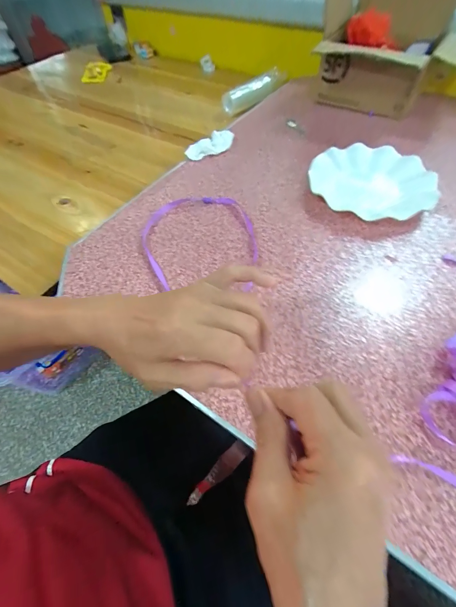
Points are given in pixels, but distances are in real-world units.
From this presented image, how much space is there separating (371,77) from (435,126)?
15.4cm

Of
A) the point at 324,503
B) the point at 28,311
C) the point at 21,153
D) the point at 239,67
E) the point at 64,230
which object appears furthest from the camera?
the point at 239,67

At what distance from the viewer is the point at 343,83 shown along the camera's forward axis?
21.97 inches

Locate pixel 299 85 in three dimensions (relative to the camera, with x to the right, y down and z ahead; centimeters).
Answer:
(16.3, -49.8, 63.9)

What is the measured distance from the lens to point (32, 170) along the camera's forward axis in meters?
0.590

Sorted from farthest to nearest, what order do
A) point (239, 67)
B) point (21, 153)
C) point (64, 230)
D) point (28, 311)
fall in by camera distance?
point (239, 67) → point (21, 153) → point (64, 230) → point (28, 311)

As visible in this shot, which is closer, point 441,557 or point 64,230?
point 441,557

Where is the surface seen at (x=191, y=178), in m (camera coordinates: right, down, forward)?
(-0.063, -0.219, 0.489)

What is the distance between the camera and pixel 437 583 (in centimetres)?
20.1

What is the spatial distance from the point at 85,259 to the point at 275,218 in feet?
0.936

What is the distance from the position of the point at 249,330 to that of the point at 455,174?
0.501 m

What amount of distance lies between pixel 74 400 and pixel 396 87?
4.131 ft

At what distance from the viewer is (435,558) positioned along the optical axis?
0.211m

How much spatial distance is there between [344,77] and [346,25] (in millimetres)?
103

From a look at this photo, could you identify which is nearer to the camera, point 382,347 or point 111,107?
point 382,347

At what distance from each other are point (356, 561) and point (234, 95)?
29.98 inches

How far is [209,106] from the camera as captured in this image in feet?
2.183

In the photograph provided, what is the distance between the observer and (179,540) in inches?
16.25

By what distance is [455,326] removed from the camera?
31.7 cm

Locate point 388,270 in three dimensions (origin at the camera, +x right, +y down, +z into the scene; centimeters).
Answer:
(21.0, -4.4, 36.6)

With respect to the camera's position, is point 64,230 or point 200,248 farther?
point 64,230

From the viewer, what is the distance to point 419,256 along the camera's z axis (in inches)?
14.83

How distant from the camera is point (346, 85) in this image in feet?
1.835
